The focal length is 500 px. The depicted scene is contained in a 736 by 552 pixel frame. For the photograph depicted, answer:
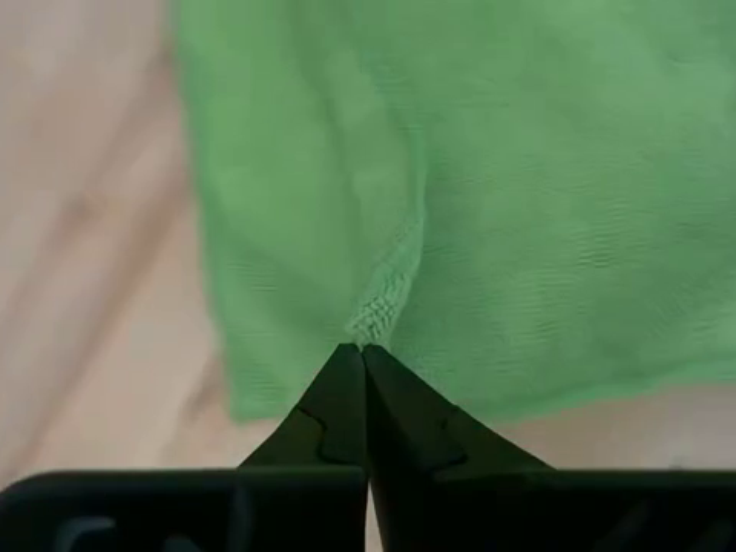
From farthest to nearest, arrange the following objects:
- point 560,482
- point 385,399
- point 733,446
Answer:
1. point 733,446
2. point 385,399
3. point 560,482

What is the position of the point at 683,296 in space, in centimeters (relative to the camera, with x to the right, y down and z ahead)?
(9.5, 0.6, 15.8)

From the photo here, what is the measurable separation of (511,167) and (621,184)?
1.34 inches

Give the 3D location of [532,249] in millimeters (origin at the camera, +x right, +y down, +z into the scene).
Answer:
(53, -9, 165)

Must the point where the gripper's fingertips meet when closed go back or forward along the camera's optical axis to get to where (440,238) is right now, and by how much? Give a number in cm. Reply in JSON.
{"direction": "forward", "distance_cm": 6.0}

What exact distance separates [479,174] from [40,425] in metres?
0.186

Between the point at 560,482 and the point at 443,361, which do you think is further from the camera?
the point at 443,361

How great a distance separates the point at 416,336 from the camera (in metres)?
0.164

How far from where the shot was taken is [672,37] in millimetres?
175

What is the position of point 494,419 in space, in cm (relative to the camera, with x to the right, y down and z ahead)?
(3.9, 4.5, 15.9)

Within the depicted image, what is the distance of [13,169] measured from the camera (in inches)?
7.83

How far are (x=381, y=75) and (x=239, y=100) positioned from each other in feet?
0.184

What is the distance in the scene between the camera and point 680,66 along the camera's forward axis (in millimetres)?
173

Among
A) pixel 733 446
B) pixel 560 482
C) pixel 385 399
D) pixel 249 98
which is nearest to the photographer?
pixel 560 482

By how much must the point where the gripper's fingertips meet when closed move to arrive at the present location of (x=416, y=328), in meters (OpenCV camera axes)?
(0.015, -0.002, 0.055)

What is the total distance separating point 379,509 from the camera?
0.086 meters

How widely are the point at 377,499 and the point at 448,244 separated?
0.325 ft

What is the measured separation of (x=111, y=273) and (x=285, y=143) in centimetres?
8.5

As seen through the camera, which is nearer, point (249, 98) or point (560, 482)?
point (560, 482)

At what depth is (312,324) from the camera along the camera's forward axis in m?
0.173

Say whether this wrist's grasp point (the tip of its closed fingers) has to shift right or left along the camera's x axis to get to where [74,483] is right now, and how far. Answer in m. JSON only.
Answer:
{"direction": "left", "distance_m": 0.021}

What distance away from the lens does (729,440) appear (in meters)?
0.155

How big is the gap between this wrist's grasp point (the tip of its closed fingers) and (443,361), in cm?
5.8

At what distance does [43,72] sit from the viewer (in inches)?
8.11

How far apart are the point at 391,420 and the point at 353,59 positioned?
154 mm

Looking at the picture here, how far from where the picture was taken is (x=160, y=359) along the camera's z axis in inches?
6.96
